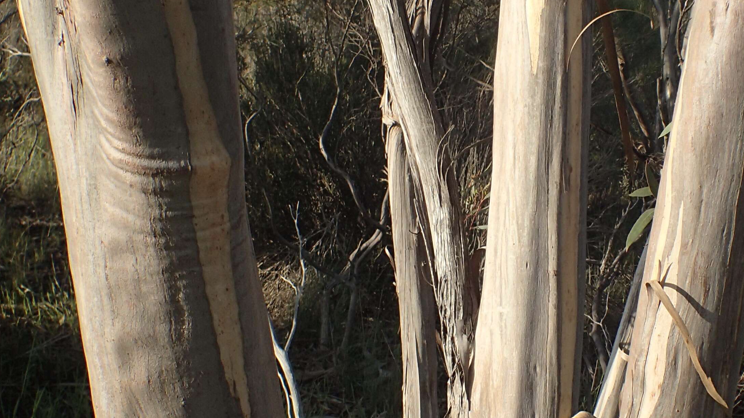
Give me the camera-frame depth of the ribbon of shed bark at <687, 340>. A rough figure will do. The ribbon of shed bark at <687, 340> sits about 799 mm away.
